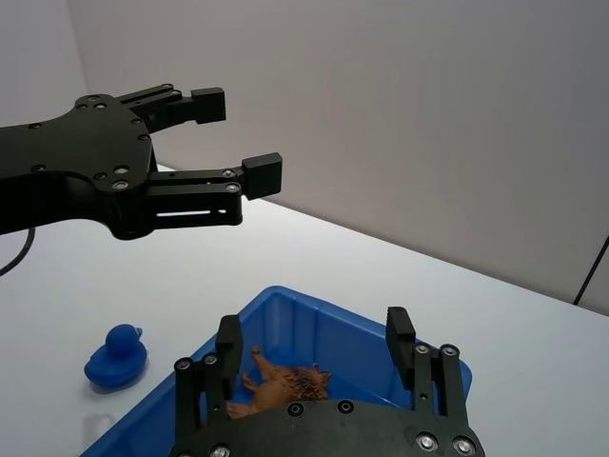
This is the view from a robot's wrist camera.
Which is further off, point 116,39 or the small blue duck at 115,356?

Point 116,39

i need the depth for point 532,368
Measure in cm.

35.6 centimeters

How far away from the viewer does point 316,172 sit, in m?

0.578 meters

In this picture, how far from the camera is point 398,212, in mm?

527 millimeters

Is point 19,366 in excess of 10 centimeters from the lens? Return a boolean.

True

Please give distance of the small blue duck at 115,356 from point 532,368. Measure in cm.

38.5 centimeters

